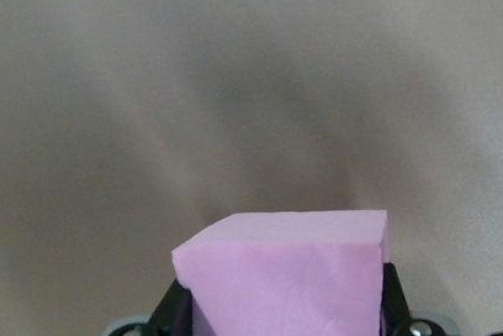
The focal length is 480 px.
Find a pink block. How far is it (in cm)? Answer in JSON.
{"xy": [284, 283], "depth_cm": 12.9}
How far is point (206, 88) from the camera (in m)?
0.27
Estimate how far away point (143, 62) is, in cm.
27.4
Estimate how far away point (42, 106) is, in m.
0.29
